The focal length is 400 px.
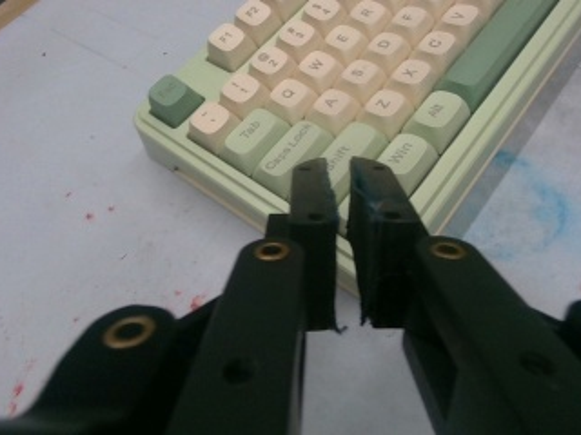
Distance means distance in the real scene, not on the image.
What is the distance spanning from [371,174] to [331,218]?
25 millimetres

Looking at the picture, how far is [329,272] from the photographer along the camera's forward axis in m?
0.085

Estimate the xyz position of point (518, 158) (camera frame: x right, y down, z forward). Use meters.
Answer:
(0.094, -0.024, 0.156)

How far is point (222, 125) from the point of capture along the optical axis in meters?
0.163

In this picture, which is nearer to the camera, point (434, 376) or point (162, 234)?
point (434, 376)

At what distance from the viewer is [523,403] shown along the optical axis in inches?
1.75

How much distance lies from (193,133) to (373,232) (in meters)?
0.110

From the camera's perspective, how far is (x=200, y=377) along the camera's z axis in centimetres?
5.2

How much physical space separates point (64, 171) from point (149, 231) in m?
0.078

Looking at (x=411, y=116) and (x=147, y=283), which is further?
(x=147, y=283)

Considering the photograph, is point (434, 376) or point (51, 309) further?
point (51, 309)

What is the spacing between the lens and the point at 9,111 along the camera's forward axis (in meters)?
0.273

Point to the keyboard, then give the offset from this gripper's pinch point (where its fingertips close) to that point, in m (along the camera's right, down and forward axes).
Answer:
(360,82), offset (0.016, -0.050, 0.051)

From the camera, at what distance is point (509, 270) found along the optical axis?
13.6 cm

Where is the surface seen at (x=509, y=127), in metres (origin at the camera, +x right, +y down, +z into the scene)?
(0.090, -0.037, 0.155)

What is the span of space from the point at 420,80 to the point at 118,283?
15.4 cm

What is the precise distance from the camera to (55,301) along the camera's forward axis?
18.4 cm

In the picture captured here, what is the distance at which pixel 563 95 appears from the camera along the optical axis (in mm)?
164
